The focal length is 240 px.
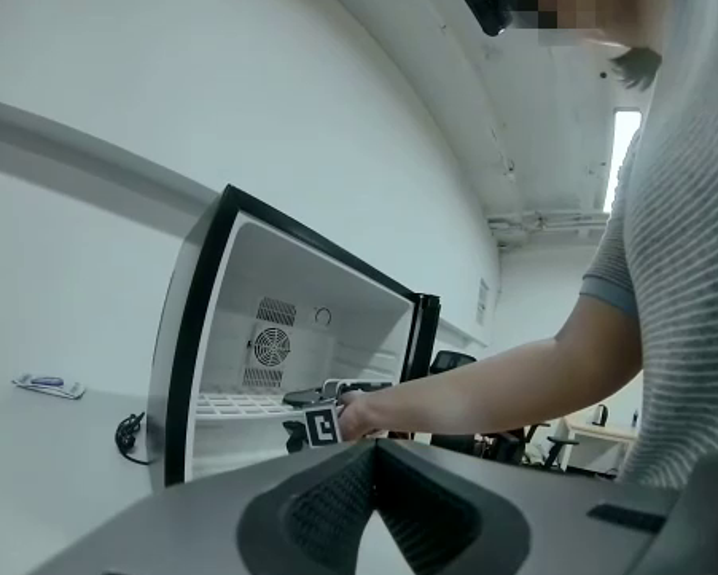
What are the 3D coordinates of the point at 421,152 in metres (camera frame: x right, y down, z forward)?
(0.473, -1.074, 1.765)

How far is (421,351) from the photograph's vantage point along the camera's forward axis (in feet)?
1.581

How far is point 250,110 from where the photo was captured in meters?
0.845

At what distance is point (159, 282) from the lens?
28.00 inches

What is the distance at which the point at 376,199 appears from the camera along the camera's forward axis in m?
1.393

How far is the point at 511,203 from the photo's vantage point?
2.608 metres

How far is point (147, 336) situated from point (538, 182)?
11.550 ft

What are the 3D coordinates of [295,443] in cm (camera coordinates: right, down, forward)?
(-8.9, 20.9, 27.9)

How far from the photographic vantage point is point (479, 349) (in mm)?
3050

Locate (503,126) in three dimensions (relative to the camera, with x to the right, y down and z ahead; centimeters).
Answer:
(135.1, -159.0, 191.3)

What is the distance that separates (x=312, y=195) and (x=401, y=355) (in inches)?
34.60

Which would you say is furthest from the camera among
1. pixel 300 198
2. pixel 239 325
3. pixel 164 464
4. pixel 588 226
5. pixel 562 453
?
pixel 588 226

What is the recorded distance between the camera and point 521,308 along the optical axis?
3064 mm

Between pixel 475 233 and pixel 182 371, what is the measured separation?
2.975 metres

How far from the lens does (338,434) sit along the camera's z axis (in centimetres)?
23.8

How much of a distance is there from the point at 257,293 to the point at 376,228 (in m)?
1.039

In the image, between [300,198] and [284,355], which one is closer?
[284,355]

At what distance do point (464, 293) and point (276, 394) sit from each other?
229.6 cm

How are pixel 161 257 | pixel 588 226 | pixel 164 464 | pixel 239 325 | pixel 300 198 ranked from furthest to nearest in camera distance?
pixel 588 226, pixel 300 198, pixel 161 257, pixel 239 325, pixel 164 464

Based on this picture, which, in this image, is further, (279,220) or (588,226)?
(588,226)

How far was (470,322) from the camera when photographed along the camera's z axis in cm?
257.7

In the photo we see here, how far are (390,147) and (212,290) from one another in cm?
160.4

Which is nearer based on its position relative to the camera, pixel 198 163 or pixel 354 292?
pixel 354 292
